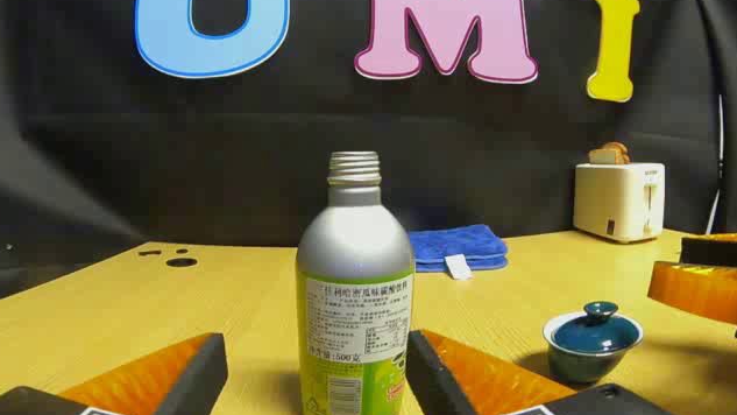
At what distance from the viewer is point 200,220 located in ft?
1.833

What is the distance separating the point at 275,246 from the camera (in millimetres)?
605

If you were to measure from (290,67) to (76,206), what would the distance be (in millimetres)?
456

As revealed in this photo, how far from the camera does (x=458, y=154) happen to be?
599mm

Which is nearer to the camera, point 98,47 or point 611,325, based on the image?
point 611,325

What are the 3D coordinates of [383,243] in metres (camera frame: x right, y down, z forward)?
(0.007, 0.018, 0.165)

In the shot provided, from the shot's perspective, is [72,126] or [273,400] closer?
[273,400]

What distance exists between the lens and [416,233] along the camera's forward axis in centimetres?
61.3

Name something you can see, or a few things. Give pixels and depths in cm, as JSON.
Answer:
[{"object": "wooden counter", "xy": [224, 300], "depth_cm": 39.1}]

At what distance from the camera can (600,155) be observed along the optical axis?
645mm

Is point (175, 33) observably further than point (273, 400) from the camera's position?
Yes

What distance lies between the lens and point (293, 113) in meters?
0.520

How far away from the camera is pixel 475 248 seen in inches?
21.03

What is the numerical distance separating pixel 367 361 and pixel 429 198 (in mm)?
468

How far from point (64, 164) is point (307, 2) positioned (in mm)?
508

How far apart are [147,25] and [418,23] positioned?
0.423 metres

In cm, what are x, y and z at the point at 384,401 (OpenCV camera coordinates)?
(1.2, 11.6, 17.2)

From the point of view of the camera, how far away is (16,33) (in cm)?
37.1
